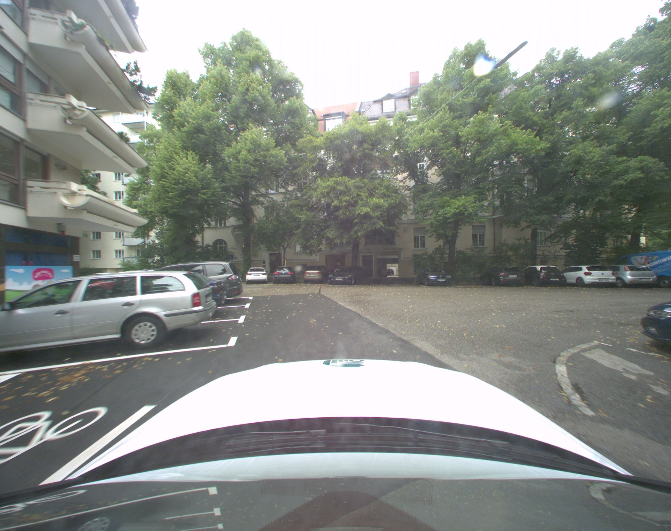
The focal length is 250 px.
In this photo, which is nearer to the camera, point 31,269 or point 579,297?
point 31,269

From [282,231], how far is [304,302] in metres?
13.2

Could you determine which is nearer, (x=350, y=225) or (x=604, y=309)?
(x=604, y=309)

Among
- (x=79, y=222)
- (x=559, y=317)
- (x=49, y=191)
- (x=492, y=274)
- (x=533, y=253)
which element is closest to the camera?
(x=559, y=317)

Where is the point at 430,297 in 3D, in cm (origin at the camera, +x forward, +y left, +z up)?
(1068, -382, -141)

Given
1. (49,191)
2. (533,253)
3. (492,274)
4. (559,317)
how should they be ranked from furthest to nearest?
(533,253) > (492,274) > (49,191) > (559,317)

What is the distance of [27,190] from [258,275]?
44.7 ft

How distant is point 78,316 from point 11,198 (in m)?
7.20

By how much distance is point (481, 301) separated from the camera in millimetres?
9690

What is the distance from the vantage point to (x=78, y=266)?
1018 cm

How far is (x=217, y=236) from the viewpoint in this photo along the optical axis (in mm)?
33602

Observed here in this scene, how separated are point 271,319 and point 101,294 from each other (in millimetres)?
3660

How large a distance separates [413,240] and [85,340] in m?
27.4

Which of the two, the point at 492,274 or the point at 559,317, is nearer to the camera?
the point at 559,317

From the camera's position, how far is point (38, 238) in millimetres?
8635

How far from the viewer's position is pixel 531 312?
7.58 m

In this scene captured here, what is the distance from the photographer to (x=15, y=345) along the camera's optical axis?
13.8ft

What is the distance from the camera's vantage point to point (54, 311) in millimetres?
4432

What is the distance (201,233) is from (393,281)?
2388 centimetres

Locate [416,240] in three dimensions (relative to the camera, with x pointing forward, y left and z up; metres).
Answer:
(28.59, -8.70, 2.58)

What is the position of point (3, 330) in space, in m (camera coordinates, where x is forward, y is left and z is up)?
(4.19, 5.62, -1.10)

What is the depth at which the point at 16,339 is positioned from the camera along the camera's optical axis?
4.23m

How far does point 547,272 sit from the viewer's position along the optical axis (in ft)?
55.1
